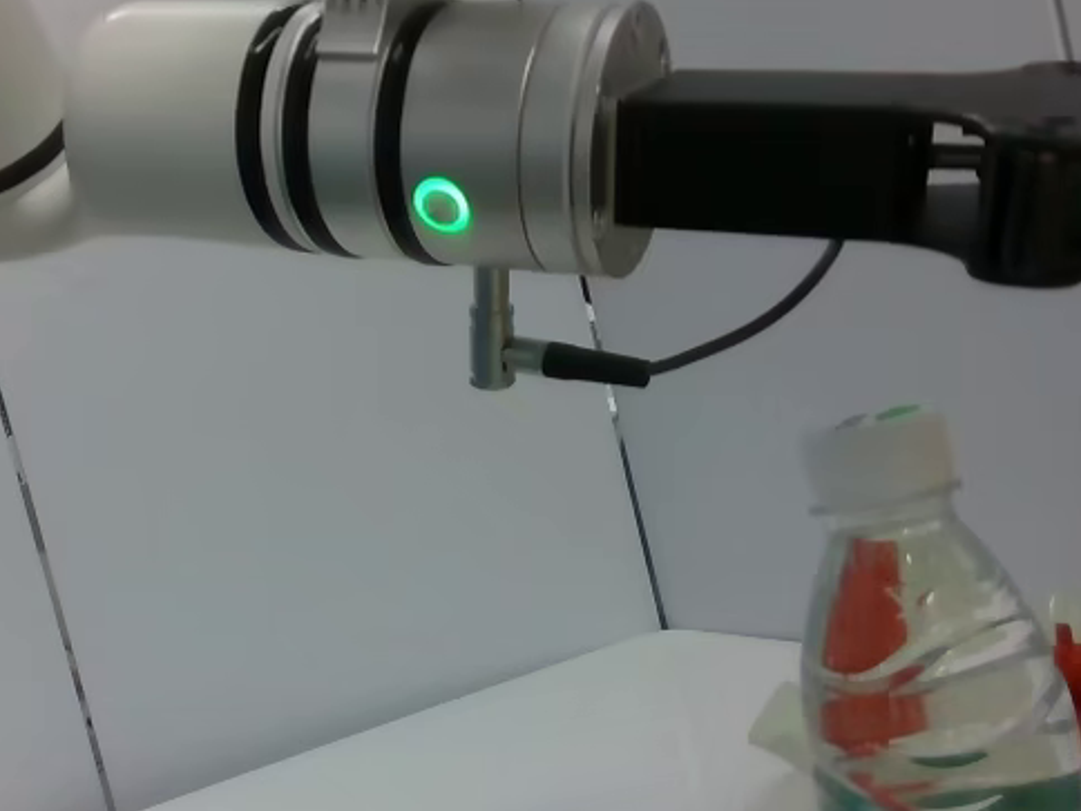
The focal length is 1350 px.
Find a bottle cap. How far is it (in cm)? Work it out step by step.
Location: (883, 459)
Opposite edges: (868, 416), (889, 503)
Size in pixels = sqrt((889 - 868)^2 + (503 - 416)^2) = 89 px
Real size ≈ 2.0 cm
Distance from the camera = focal length * real size / size in pixels = 1350 * 2.0 / 89 = 30.3 cm
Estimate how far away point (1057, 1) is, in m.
0.582
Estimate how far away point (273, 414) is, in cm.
88.8
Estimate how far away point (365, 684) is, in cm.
91.1
